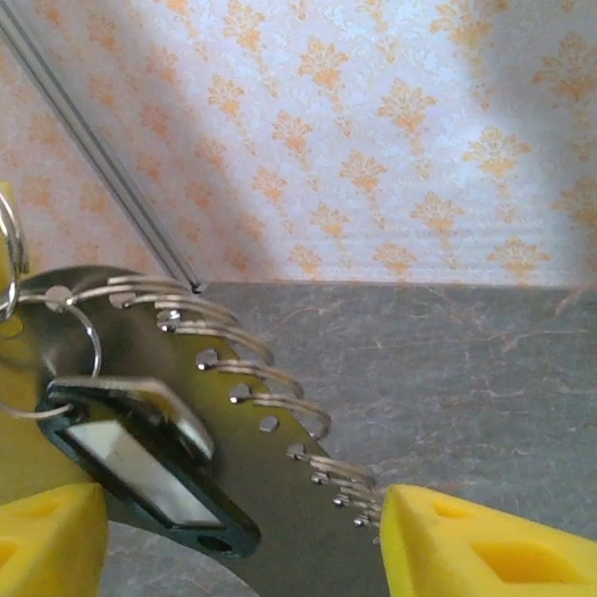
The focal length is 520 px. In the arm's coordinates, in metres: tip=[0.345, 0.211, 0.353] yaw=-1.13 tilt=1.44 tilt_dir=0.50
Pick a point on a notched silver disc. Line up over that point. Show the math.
Notched silver disc: at (144, 338)
Spot straight below the gripper: (245, 508)
Error right in the image ≈ 0.001 m
Error up in the image ≈ 0.009 m
Image right, in the arm's axes = (cos(yaw), sin(yaw)) = (cos(-1.13), sin(-1.13)) = (0.427, -0.904)
Image up, in the arm's axes = (-sin(yaw), cos(yaw)) = (0.904, 0.427)
Move = error right · image right + error up · image up = 0.001 · (0.427, -0.904) + 0.009 · (0.904, 0.427) = (0.009, 0.003) m
Target = tip + move = (0.345, 0.211) + (0.009, 0.003) = (0.354, 0.214) m
Distance to move = √(0.009² + 0.003²) = 0.009 m
Lined up to begin with (within 0.02 m)? 0.009 < 0.02, so yes
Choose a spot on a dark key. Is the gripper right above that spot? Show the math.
Dark key: at (144, 462)
Spot straight below the gripper: (245, 508)
Error right in the image ≈ -0.006 m
Error up in the image ≈ -0.005 m (measured in the arm's xy plane; from this camera angle, the point appears above the landing spot)
Image right, in the arm's axes = (cos(yaw), sin(yaw)) = (cos(-1.13), sin(-1.13)) = (0.427, -0.904)
Image up, in the arm's axes = (-sin(yaw), cos(yaw)) = (0.904, 0.427)
Move = error right · image right + error up · image up = -0.006 · (0.427, -0.904) + (-0.005) · (0.904, 0.427) = (-0.007, 0.003) m
Target = tip + move = (0.345, 0.211) + (-0.007, 0.003) = (0.338, 0.214) m
Distance to move = √((-0.007)² + 0.003²) = 0.008 m
Lined up (within 0.02 m)? 0.008 < 0.02, so yes
